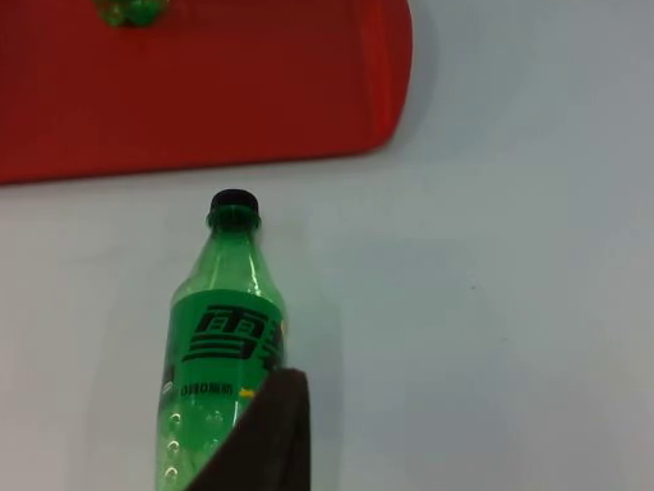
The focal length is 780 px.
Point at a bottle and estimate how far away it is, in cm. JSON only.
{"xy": [225, 330], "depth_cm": 37.8}
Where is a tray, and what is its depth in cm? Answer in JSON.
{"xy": [276, 59], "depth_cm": 59.4}
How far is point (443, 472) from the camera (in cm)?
38.9
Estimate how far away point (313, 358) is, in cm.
43.3
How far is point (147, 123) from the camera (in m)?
0.56
